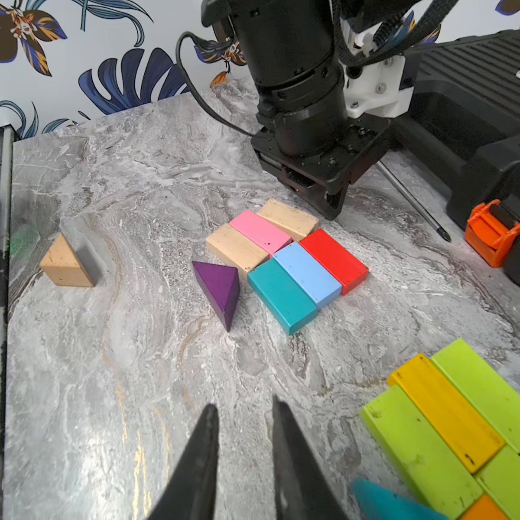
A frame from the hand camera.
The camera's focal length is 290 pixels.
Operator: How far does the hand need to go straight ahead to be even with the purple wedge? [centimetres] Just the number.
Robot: 13.5
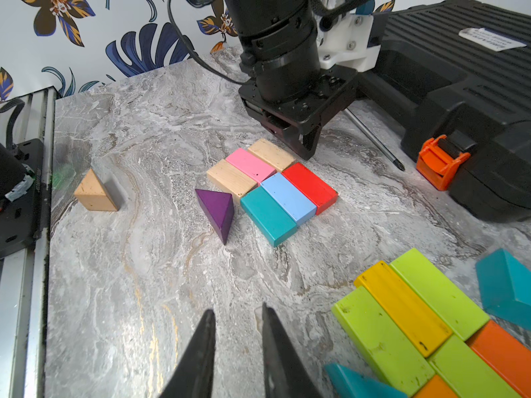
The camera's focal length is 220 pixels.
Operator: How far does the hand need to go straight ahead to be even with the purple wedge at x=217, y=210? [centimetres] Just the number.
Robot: 12.7
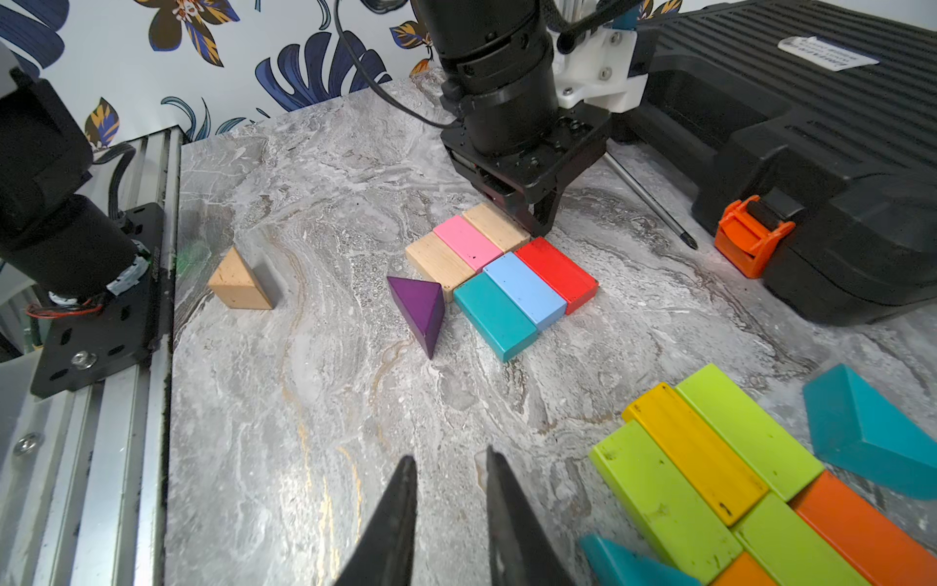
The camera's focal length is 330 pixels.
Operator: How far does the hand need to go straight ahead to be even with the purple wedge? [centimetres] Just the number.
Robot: 12.5
